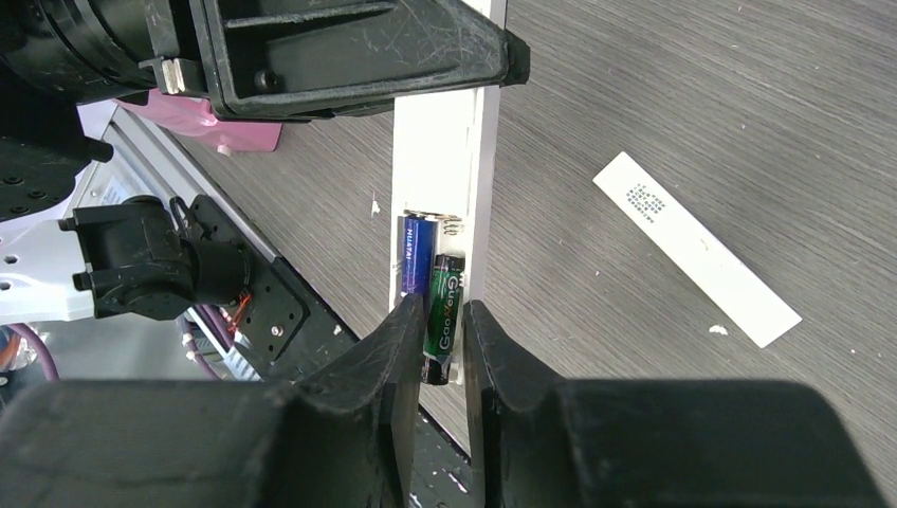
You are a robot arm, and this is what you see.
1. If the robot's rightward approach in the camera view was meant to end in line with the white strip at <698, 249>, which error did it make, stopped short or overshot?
Stopped short
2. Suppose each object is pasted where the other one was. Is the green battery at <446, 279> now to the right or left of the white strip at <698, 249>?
Right
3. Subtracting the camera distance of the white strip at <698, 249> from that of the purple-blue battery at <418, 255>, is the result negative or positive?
Negative
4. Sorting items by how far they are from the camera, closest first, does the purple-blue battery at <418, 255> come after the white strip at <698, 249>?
No
